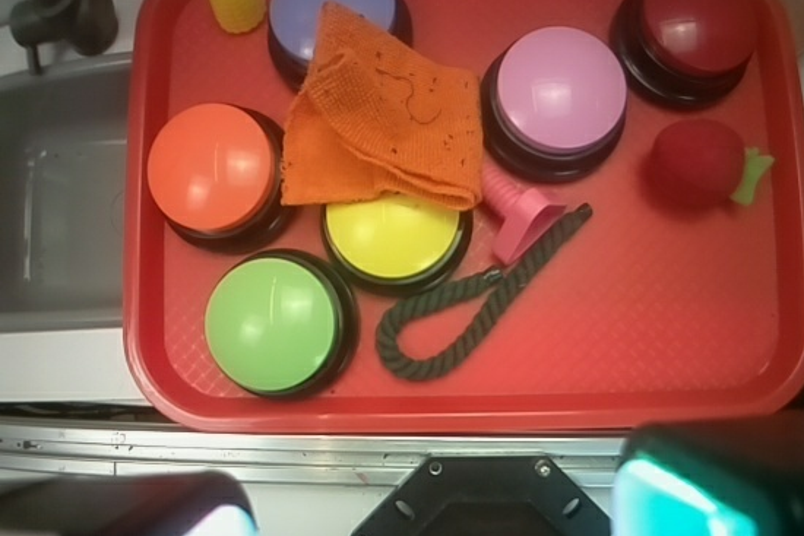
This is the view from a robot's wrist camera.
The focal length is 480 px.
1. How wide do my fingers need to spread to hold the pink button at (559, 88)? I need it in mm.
I'd estimate 73mm.
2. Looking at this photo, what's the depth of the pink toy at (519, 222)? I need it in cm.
24.7cm, roughly.
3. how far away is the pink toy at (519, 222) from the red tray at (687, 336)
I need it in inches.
Just about 5.1in.
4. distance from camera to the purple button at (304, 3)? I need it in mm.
Estimated at 256mm.
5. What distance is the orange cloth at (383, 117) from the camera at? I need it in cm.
It's about 22.1cm away.
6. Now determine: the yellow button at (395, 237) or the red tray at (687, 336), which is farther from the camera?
I think the red tray.
